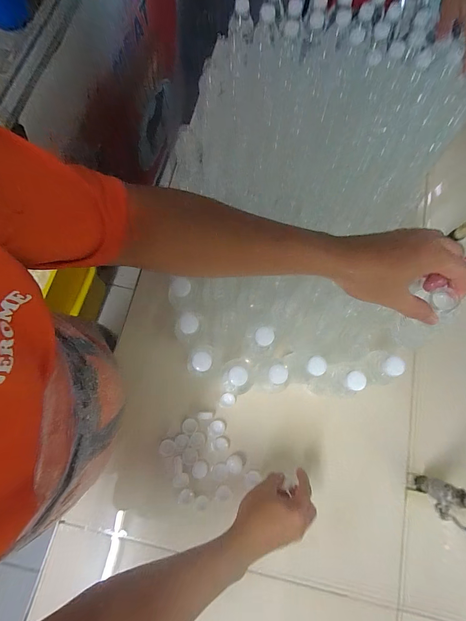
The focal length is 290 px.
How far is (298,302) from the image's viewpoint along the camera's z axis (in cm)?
46.2

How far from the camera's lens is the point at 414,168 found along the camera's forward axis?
52.0 cm

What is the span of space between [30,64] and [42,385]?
42.84 inches

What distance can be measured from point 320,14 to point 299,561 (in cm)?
105.8

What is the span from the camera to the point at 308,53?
0.604 metres

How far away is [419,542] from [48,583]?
0.722 meters

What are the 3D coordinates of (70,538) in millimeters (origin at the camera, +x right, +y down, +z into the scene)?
(-321, 450, 566)

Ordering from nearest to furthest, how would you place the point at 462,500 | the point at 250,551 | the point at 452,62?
the point at 250,551
the point at 462,500
the point at 452,62

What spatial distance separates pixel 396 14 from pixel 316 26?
17.1 centimetres

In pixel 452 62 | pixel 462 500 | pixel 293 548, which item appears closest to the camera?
pixel 462 500

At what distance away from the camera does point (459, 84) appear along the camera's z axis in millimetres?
583

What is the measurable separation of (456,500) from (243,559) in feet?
1.155

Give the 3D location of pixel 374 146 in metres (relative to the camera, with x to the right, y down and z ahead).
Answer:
(0.264, -0.307, 0.536)

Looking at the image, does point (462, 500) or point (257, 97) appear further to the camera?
point (257, 97)

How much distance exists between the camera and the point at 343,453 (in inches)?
21.75

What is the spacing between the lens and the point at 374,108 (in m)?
0.560

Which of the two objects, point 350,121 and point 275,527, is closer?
point 275,527

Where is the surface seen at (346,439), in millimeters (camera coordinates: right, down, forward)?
(221, 251, 558)

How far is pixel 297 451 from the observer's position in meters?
0.566

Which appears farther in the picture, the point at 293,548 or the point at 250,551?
the point at 293,548

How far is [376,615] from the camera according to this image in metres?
0.561

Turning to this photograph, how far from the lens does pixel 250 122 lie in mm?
554

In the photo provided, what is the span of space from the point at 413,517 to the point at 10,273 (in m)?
0.839
